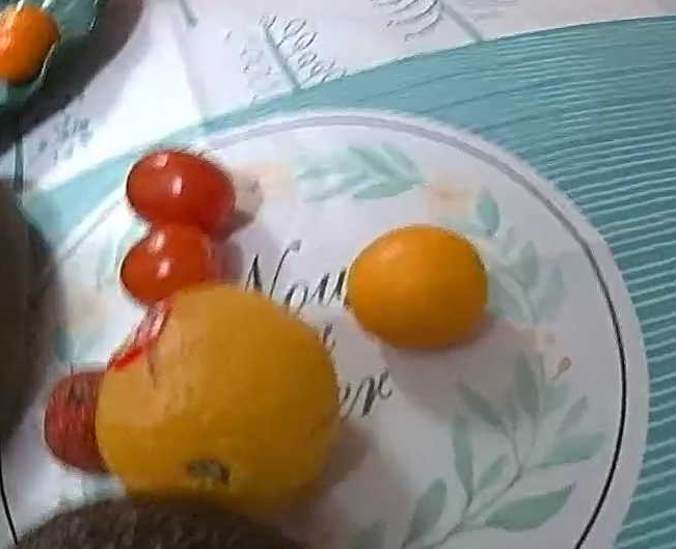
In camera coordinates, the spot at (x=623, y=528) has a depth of 13.4 cm.
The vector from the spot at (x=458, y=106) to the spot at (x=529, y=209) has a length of 5.5 cm.
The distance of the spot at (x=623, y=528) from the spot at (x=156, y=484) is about 11.1 cm.
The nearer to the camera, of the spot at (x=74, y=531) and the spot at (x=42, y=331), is the spot at (x=74, y=531).
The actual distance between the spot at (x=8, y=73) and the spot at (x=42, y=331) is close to 17.5 cm.
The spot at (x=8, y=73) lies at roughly 29.7 cm from the camera.
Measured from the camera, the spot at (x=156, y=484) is 12.1 cm away.
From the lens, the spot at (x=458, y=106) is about 23.0 cm away.
